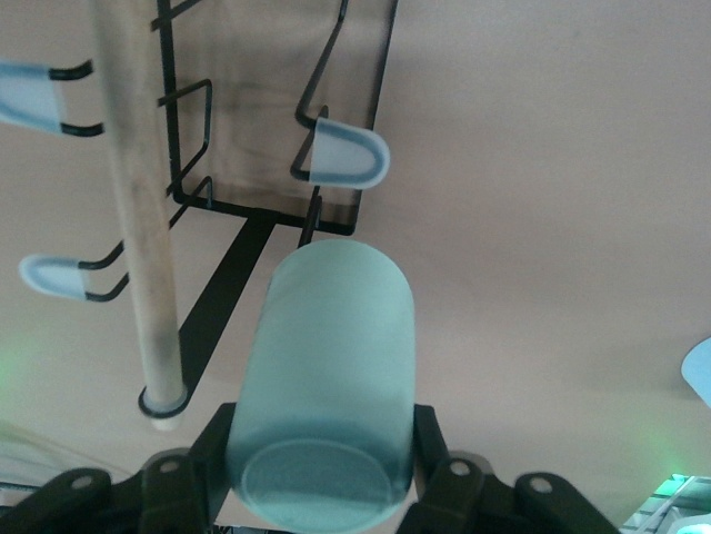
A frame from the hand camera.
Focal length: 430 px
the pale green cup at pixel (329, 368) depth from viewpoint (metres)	0.13
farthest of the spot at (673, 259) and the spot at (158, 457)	spot at (673, 259)
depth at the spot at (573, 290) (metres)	0.34
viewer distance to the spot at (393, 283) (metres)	0.17
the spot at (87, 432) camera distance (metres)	0.51
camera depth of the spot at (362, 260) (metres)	0.17
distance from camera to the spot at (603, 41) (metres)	0.24
